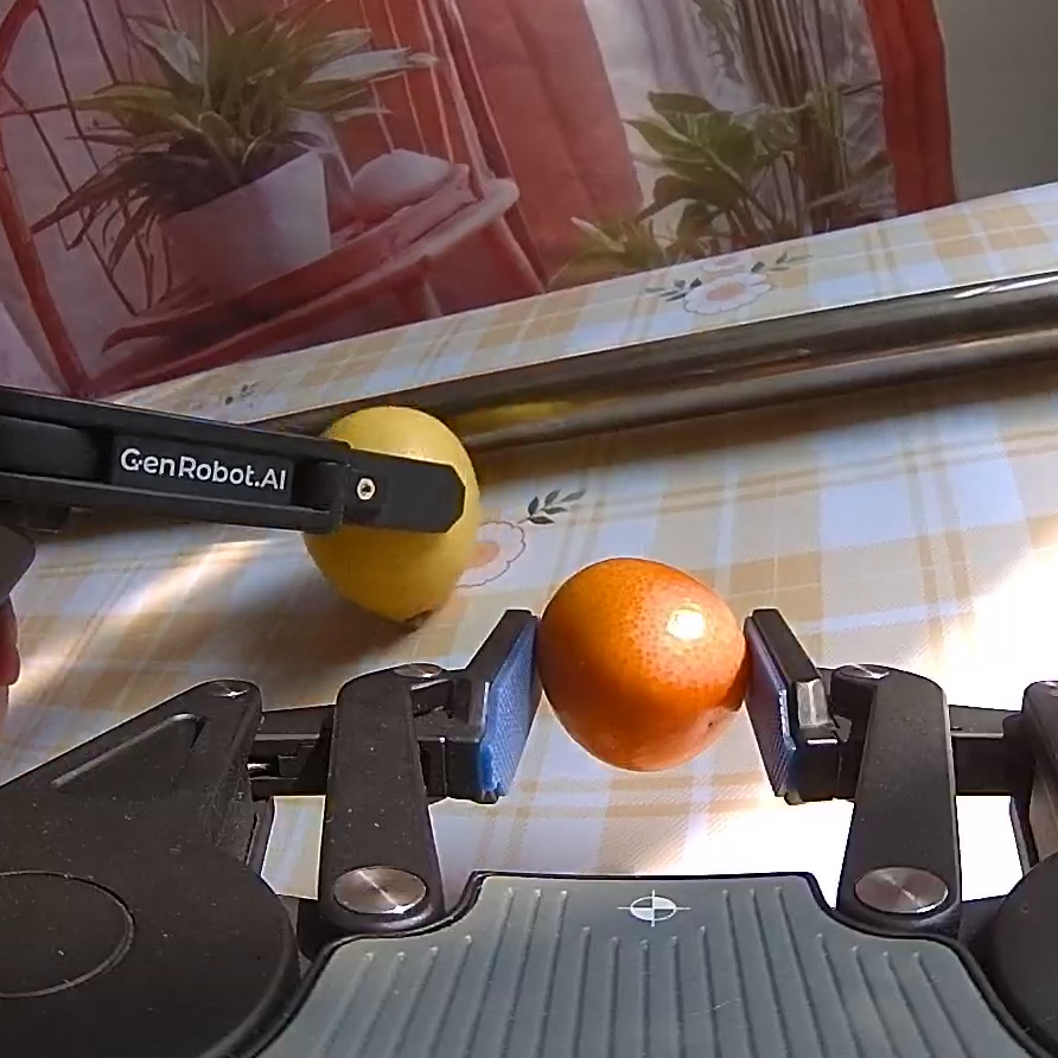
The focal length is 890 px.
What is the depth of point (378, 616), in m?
0.266
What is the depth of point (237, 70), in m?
0.594
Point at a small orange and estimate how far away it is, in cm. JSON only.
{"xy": [639, 651], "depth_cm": 12.5}
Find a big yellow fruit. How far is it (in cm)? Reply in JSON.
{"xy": [396, 577], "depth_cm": 23.6}
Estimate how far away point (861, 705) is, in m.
0.099
